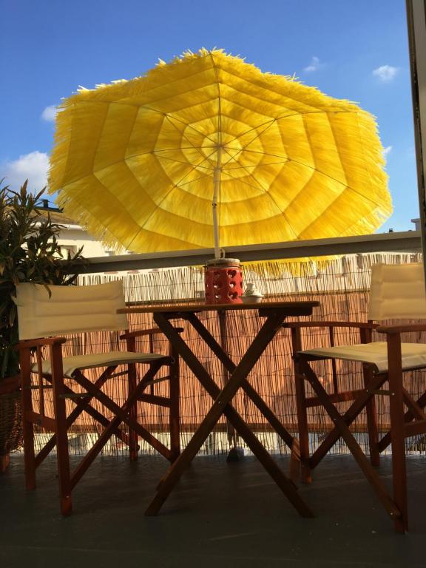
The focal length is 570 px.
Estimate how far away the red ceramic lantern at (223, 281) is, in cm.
278.1
